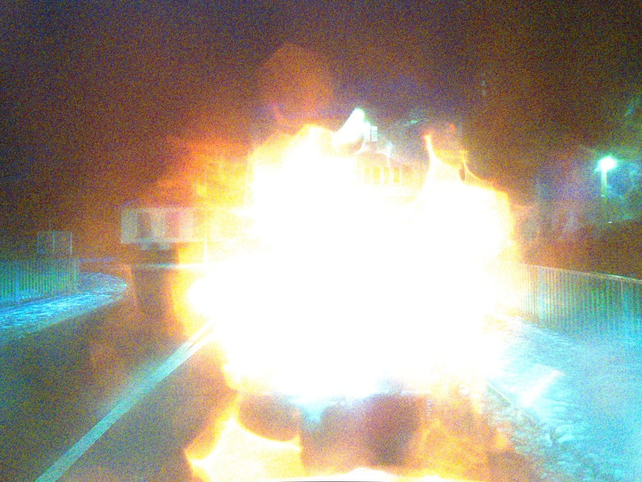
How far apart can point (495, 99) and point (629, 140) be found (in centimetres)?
675

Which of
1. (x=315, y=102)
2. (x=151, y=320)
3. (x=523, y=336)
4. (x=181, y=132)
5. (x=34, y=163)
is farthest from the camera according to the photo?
(x=181, y=132)

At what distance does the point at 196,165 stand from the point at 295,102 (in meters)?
23.4

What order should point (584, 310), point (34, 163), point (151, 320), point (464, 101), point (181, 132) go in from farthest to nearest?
point (181, 132)
point (34, 163)
point (464, 101)
point (151, 320)
point (584, 310)

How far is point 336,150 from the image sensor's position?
1956 inches

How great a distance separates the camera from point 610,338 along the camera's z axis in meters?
7.98

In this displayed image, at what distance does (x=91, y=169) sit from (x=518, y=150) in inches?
2396

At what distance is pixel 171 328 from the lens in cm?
1124

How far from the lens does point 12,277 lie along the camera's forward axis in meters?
13.2

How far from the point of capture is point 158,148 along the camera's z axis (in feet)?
229

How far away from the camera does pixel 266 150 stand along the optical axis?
5058 cm

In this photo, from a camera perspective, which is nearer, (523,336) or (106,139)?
(523,336)

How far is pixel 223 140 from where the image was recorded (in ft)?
243

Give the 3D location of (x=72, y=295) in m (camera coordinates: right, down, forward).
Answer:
(-6.16, 1.28, 16.19)

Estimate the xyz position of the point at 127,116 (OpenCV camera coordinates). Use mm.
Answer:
(-19971, -12290, 67198)

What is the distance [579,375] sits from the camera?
22.3ft

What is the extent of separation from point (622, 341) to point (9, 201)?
64.1 metres

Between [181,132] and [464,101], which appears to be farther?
[181,132]

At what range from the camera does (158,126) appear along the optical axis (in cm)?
6735

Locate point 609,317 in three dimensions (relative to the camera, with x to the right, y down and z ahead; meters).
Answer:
(3.60, 0.90, 8.03)

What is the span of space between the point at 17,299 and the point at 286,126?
126ft

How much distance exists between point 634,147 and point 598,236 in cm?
404

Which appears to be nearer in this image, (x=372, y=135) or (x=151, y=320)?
(x=151, y=320)
